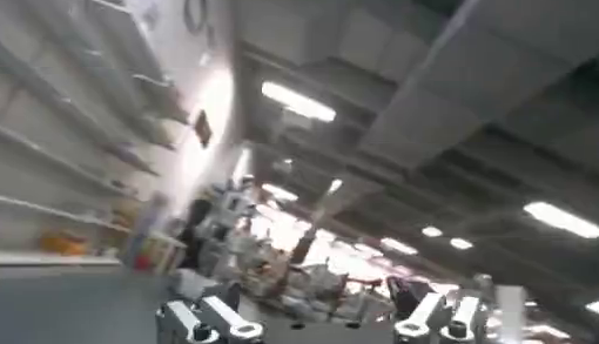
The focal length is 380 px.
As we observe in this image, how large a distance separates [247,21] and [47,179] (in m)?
3.661

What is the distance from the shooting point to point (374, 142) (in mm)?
6439

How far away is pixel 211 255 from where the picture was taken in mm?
4512

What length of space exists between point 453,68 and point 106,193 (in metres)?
3.501

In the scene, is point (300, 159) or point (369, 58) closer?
point (369, 58)

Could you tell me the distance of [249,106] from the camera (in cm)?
785.3

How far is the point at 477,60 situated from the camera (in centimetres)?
362.8

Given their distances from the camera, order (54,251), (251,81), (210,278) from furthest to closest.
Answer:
(251,81)
(210,278)
(54,251)

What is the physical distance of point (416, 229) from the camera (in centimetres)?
896.8

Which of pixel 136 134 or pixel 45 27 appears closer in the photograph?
pixel 45 27

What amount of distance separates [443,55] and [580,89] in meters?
1.804

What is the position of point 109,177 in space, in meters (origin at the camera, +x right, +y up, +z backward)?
(-1.675, -0.053, -3.361)

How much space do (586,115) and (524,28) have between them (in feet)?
6.469

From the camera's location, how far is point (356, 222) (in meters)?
8.747

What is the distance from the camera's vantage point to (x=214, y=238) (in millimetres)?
4512

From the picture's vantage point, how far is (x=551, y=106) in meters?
4.420

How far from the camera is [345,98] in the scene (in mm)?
5779

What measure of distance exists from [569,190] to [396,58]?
10.527 ft

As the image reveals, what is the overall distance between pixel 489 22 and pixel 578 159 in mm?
3030

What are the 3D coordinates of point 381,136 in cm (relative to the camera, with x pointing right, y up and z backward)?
(128.9, 55.0, -610.9)

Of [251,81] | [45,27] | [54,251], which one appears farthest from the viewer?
[251,81]

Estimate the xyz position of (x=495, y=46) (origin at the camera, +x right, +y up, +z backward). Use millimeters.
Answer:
(1694, 1085, -3364)

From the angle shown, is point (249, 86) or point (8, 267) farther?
point (249, 86)
